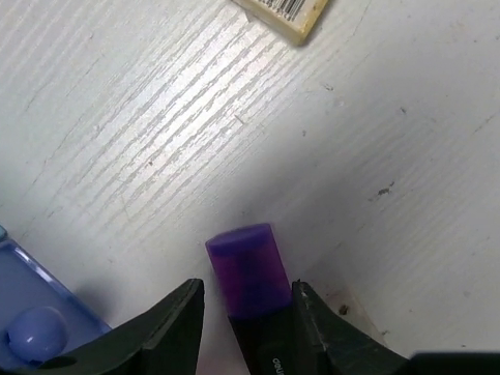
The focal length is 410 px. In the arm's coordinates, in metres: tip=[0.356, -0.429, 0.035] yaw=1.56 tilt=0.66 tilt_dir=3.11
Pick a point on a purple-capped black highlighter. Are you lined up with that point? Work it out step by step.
Purple-capped black highlighter: at (248, 265)
Spot straight below the gripper: (246, 284)
Gap right in the picture ≈ 0.001 m
Gap up in the picture ≈ 0.007 m
Picture right, in the arm's axes = (cos(yaw), sin(yaw)) = (cos(1.56), sin(1.56)) = (0.011, 1.000)
Picture up, in the arm's axes = (-sin(yaw), cos(yaw)) = (-1.000, 0.011)
Move = gap right · picture right + gap up · picture up = 0.001 · (0.011, 1.000) + 0.007 · (-1.000, 0.011) = (-0.007, 0.001) m
Target = tip + move = (0.356, -0.429) + (-0.007, 0.001) = (0.349, -0.428) m
Distance to move = √((-0.007)² + 0.001²) = 0.007 m
Lined up (within 0.02 m)? 0.007 < 0.02, so yes
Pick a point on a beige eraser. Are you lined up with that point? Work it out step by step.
Beige eraser: at (278, 7)
Spot straight below the gripper: (246, 284)
Gap right in the picture ≈ 0.012 m
Gap up in the picture ≈ 0.095 m
Picture right, in the arm's axes = (cos(yaw), sin(yaw)) = (cos(1.56), sin(1.56)) = (0.011, 1.000)
Picture up, in the arm's axes = (-sin(yaw), cos(yaw)) = (-1.000, 0.011)
Move = gap right · picture right + gap up · picture up = 0.012 · (0.011, 1.000) + 0.095 · (-1.000, 0.011) = (-0.095, 0.013) m
Target = tip + move = (0.356, -0.429) + (-0.095, 0.013) = (0.261, -0.416) m
Distance to move = √((-0.095)² + 0.013²) = 0.096 m
Lined up (within 0.02 m)? 0.096 ≥ 0.02, so no
